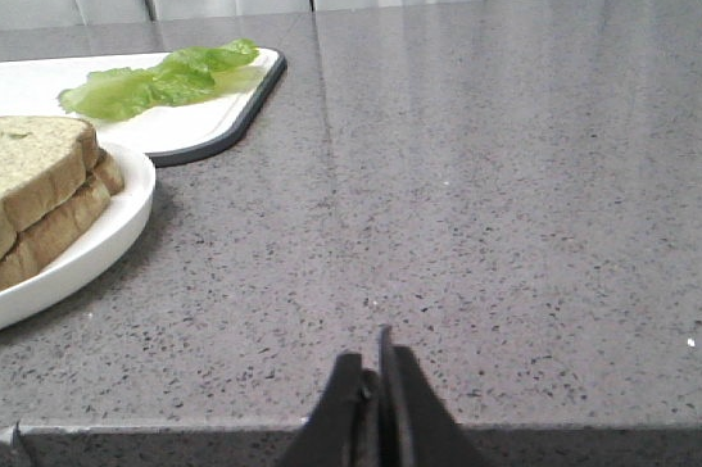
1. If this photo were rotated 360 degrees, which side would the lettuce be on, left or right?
left
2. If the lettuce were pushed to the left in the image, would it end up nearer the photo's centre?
no
